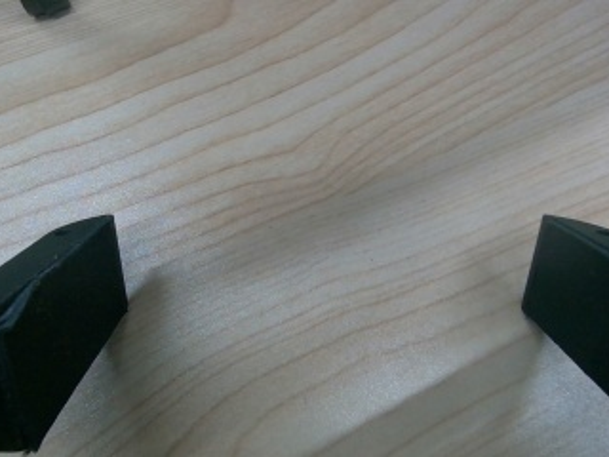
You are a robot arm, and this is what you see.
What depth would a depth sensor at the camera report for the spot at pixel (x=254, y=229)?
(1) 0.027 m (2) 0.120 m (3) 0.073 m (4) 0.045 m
2
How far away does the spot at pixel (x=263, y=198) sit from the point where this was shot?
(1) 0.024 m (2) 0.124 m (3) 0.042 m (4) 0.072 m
2
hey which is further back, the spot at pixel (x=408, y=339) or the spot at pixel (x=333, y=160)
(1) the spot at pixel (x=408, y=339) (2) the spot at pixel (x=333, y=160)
2
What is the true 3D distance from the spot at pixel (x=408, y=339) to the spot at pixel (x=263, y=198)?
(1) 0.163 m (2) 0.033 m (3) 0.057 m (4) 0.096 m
3
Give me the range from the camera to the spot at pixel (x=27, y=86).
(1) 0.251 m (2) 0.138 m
2
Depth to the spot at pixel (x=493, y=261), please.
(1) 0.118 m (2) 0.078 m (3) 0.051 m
1
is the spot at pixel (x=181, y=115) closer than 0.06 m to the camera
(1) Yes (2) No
2
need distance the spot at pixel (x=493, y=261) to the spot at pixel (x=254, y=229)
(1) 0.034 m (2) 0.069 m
2
